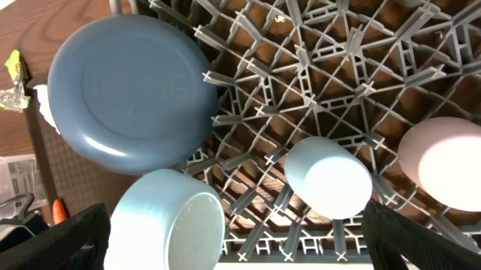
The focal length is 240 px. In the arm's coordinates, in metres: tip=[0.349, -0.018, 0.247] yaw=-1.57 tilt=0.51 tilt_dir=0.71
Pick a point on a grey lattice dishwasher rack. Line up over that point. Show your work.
Grey lattice dishwasher rack: at (418, 62)
Spot straight below the gripper: (293, 160)
Offset right in the image ~ 0.127 m
Offset up in the image ~ 0.109 m
Image right, in the arm's axes = (cos(yaw), sin(yaw)) = (cos(-1.57), sin(-1.57)) = (0.001, -1.000)
Image up, in the arm's axes = (-sin(yaw), cos(yaw)) = (1.000, 0.001)
Move = offset right * image right + offset up * image up = 0.127 * (0.001, -1.000) + 0.109 * (1.000, 0.001) = (0.109, -0.127) m
Goal = tip + move = (0.349, -0.018) + (0.109, -0.127) = (0.458, -0.145) m
Length of the move = sqrt(0.109**2 + (-0.127)**2) = 0.167 m
Lined up already (within 0.02 m)? 0.167 >= 0.02, so no
